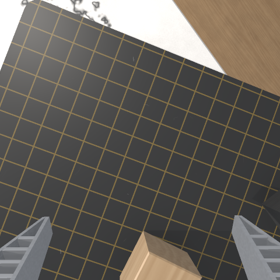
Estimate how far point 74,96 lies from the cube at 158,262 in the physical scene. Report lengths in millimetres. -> about 150mm
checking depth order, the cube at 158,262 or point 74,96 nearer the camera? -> the cube at 158,262
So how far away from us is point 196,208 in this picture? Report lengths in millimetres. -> about 239mm
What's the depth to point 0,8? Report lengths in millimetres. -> about 225mm
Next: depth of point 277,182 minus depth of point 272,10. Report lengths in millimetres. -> about -926mm
